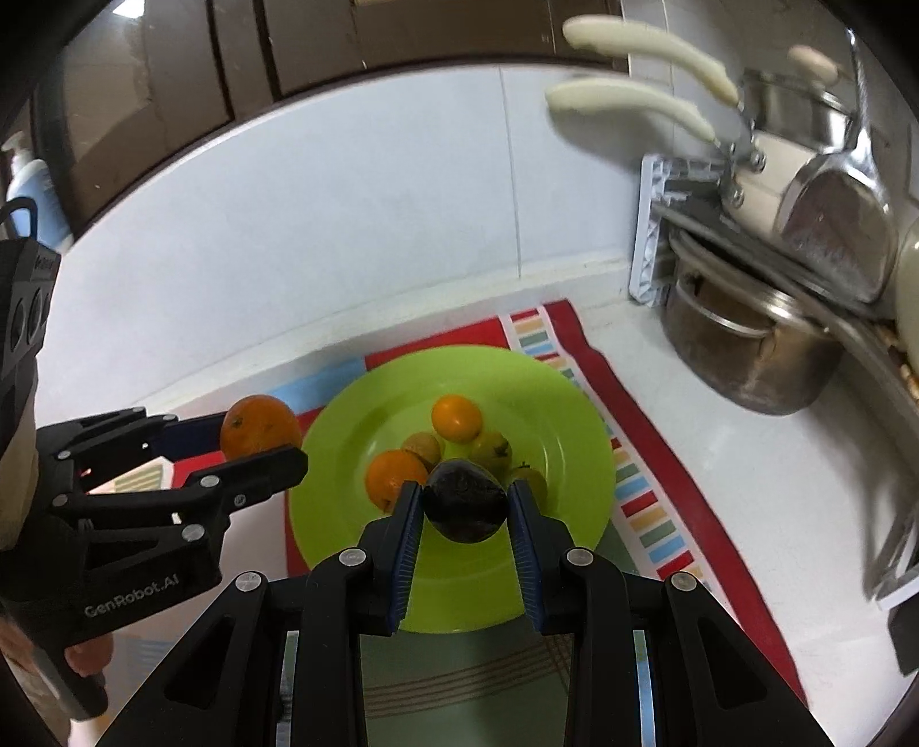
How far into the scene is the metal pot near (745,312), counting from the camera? 18.6 cm.
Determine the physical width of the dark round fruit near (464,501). 3.1 cm.
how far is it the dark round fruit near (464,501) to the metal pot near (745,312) 23.0 cm.
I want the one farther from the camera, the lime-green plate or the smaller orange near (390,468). The smaller orange.
